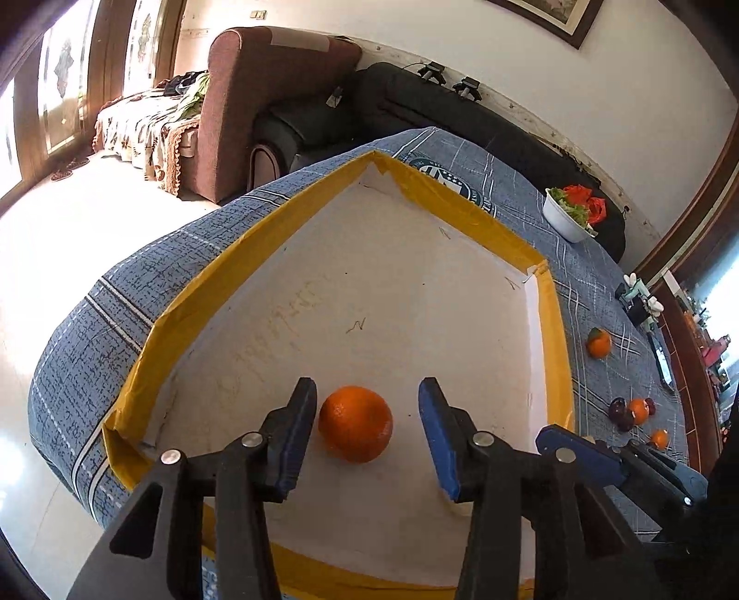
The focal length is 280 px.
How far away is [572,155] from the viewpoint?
3.871ft

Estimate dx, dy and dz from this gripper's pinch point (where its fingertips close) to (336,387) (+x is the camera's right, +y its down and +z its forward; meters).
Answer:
(-0.017, 0.007, 0.020)

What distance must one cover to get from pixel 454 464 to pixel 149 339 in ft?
0.381

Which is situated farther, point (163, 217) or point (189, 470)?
point (163, 217)

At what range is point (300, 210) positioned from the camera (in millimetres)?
181

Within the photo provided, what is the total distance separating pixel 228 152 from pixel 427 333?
4.353 ft

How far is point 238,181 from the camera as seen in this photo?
1.237 m

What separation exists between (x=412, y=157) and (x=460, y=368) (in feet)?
1.126

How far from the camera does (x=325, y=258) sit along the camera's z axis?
7.90 inches

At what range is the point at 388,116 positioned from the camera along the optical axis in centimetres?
126.2

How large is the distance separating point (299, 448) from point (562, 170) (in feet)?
5.686

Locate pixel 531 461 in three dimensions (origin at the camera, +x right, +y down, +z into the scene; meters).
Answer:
(0.048, 0.044, 0.064)

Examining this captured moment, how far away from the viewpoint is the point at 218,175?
3.613ft

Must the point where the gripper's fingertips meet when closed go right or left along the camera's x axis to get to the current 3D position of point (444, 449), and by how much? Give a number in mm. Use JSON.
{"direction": "right", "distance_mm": 24}

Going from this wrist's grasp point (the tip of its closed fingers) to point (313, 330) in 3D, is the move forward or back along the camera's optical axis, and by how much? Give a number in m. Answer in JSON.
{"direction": "forward", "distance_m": 0.035}

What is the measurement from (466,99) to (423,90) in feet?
0.808

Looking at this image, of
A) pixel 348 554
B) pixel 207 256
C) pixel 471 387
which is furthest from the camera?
pixel 471 387

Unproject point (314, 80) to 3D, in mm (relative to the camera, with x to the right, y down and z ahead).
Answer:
(-277, -1189, 1090)

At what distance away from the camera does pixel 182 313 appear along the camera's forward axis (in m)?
0.103

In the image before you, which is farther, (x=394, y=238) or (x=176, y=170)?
(x=176, y=170)

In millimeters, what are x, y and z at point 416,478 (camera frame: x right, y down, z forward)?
(26, 90, 132)

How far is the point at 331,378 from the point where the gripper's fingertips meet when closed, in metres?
0.029

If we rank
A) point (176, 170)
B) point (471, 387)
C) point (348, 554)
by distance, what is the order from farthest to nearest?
point (176, 170)
point (471, 387)
point (348, 554)

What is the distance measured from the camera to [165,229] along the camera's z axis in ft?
3.511

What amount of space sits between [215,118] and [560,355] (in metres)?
1.368

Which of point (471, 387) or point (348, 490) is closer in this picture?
point (348, 490)

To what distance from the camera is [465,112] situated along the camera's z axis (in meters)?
1.163
